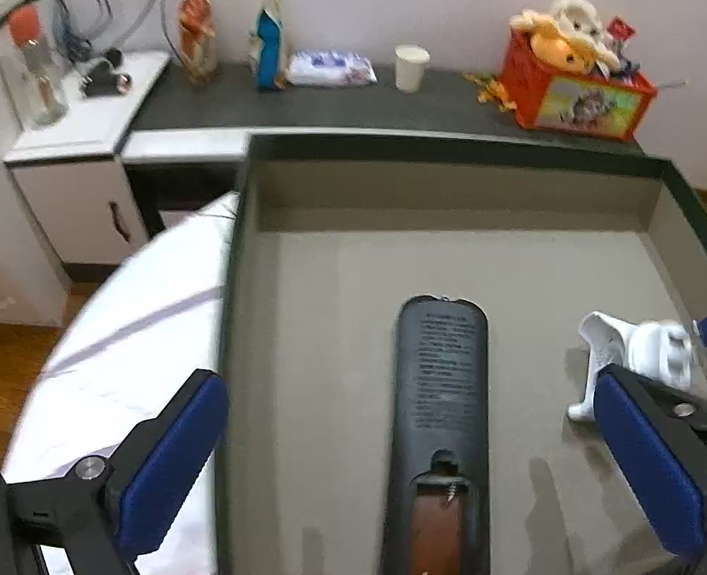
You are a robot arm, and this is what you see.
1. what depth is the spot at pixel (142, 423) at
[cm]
8.7 centimetres
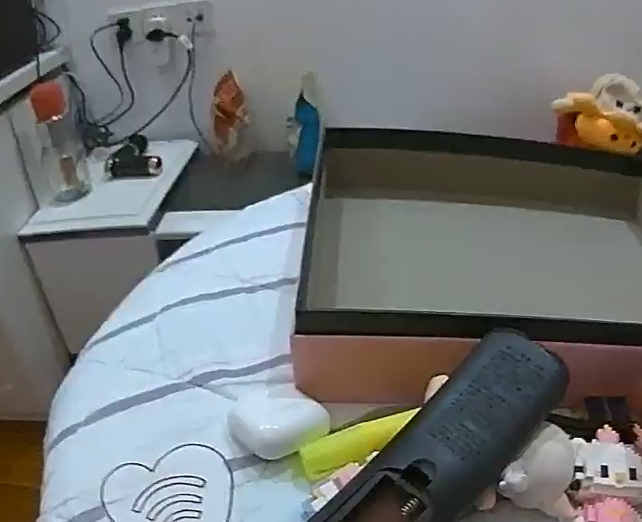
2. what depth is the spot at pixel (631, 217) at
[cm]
44.6 centimetres
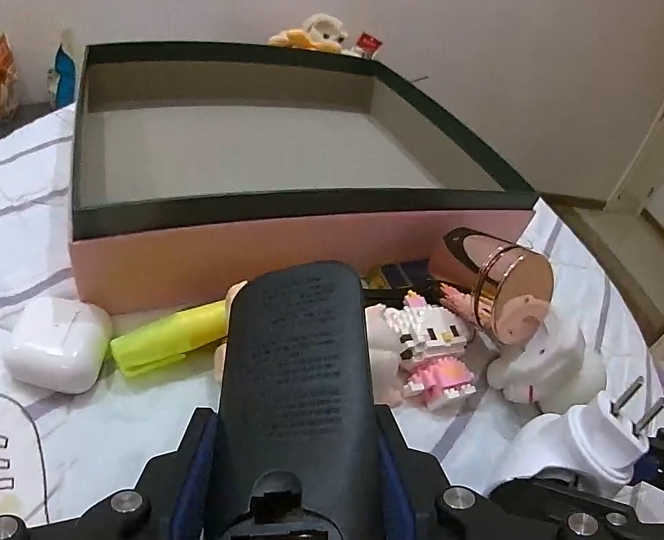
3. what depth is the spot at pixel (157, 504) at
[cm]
7.2 centimetres
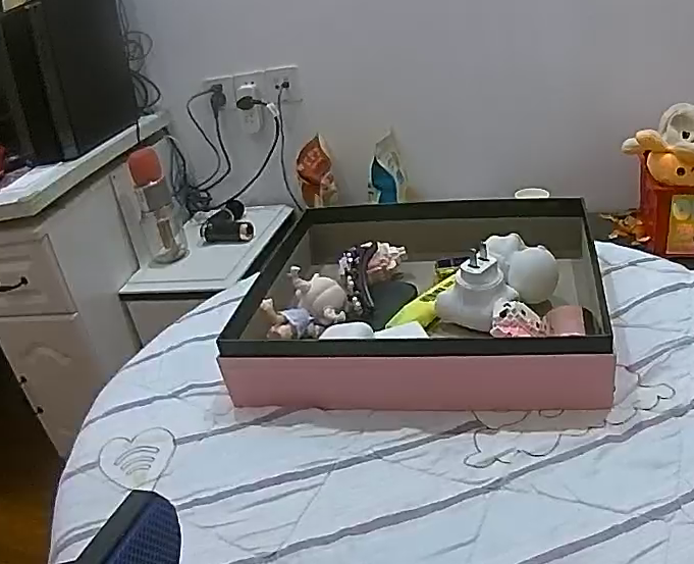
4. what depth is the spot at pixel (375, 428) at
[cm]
42.9 centimetres
